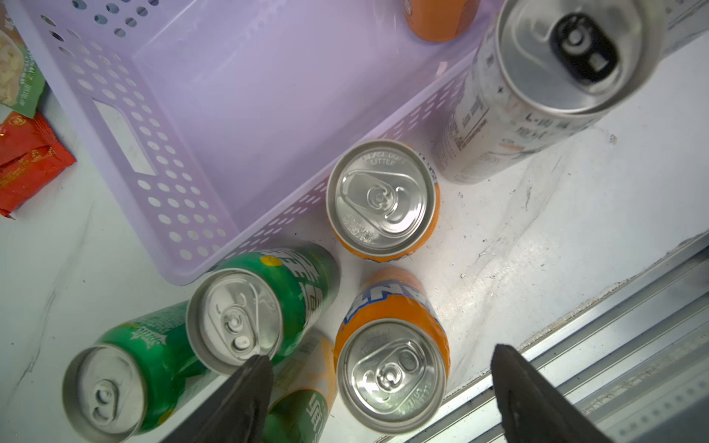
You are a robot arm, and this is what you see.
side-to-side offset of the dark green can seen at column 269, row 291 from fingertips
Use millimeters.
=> 49 millimeters to the left
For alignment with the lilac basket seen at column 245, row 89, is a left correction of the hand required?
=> yes
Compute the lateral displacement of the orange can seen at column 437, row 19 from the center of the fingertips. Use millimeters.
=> 58 millimeters to the right
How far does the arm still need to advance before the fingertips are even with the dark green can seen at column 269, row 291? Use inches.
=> 1.5 inches
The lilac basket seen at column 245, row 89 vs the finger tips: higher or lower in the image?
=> higher
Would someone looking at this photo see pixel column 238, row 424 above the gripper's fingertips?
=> no
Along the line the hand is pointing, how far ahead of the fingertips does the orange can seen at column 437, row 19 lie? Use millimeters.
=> 180 millimeters
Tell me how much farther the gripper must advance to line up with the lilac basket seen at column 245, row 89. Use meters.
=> 0.205 meters
